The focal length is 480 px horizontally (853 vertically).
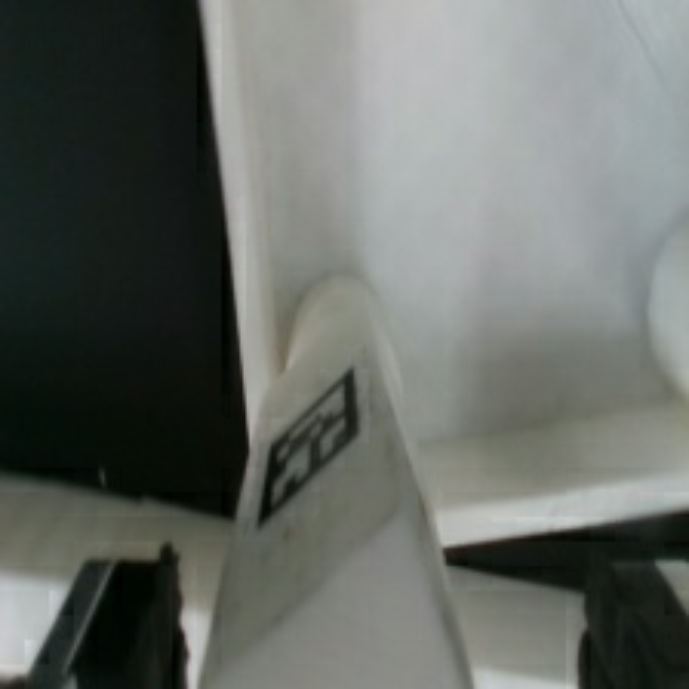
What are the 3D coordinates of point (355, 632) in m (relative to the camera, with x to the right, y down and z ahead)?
(0.001, 0.021, 0.062)

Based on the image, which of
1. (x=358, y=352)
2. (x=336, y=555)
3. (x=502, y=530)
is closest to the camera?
(x=336, y=555)

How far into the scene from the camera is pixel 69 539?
0.468 ft

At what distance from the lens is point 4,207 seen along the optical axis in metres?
0.142

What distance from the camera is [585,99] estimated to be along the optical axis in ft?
0.462

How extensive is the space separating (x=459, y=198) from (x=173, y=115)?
8.4cm

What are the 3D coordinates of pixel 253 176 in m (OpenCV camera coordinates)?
(-0.028, -0.026, 0.141)

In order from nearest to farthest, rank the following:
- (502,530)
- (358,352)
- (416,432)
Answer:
1. (358,352)
2. (502,530)
3. (416,432)

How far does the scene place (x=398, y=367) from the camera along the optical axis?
0.150 m

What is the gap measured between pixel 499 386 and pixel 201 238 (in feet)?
0.316

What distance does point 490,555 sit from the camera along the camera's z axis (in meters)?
0.167

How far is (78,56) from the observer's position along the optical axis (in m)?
0.136

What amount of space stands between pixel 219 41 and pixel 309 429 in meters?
0.055

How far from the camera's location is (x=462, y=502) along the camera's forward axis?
136mm

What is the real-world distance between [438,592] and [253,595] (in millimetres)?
26

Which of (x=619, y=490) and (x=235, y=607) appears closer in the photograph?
(x=235, y=607)

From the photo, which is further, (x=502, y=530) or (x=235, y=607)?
(x=502, y=530)

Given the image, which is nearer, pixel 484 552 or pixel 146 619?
pixel 146 619

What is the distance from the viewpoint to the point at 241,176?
0.117 metres

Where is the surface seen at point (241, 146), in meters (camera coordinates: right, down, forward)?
(-0.026, -0.026, 0.117)

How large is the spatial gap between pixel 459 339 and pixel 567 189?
40 millimetres

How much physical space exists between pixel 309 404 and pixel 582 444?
0.094m

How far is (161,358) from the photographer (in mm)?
151
